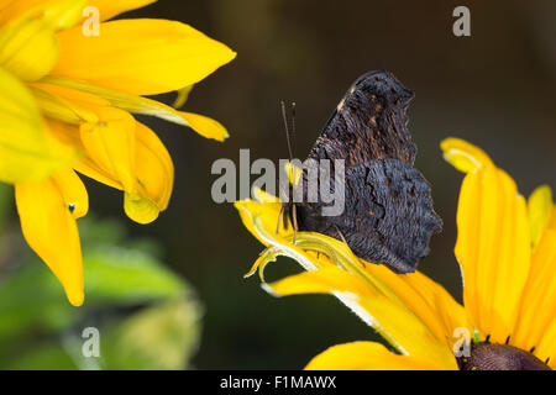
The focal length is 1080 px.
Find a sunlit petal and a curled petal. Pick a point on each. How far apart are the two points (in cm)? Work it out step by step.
Sunlit petal: at (141, 56), depth ~ 19.3 cm
Curled petal: at (142, 106), depth ~ 18.7 cm
Gap across the image ~ 1.0 cm
Depth gap = 19.3 - 18.7 = 0.6 cm
Distance = sqrt(gap across the image**2 + depth gap**2) = sqrt(1.0**2 + 0.6**2) = 1.2 cm
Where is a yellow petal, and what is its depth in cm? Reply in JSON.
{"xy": [379, 275], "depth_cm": 21.2}
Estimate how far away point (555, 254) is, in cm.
22.4
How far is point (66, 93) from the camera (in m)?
0.189
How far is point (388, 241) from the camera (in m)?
0.211
